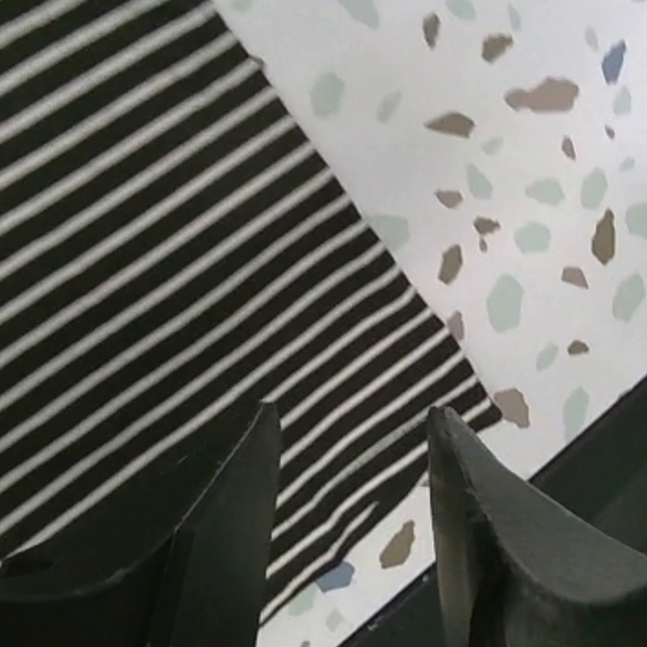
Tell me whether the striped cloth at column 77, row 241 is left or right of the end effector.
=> left
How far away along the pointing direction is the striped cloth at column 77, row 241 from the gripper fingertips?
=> about 64 mm
